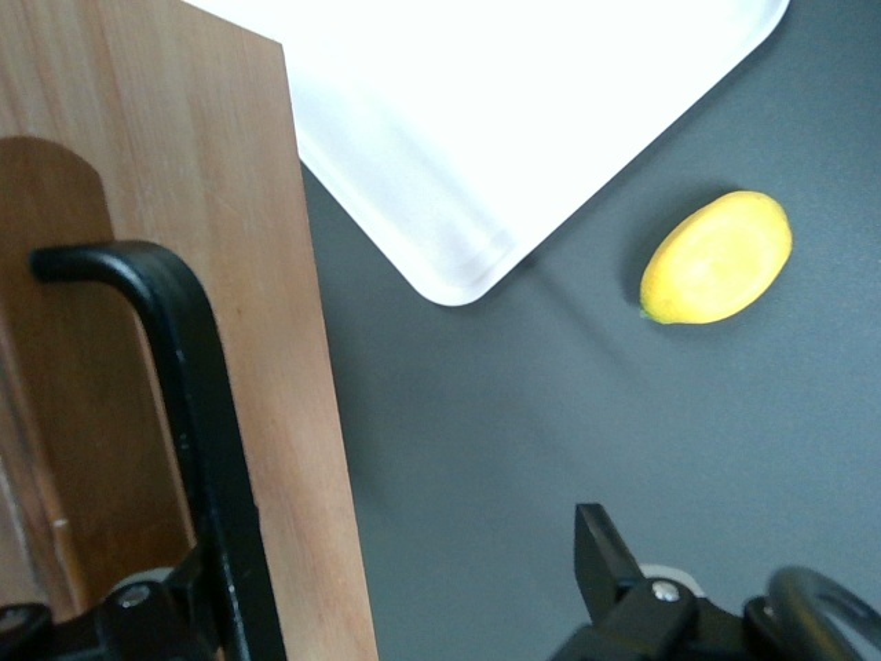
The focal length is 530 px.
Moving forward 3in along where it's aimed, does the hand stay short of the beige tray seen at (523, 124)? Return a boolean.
true
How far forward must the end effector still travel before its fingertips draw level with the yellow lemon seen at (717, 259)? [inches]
5.1in
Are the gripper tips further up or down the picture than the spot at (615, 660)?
up
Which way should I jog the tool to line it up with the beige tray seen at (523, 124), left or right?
right
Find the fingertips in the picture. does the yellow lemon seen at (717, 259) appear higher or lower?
higher
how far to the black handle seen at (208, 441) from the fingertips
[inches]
2.6in
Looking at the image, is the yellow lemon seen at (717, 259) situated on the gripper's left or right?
right
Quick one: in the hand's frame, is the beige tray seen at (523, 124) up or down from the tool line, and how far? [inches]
6.1in up
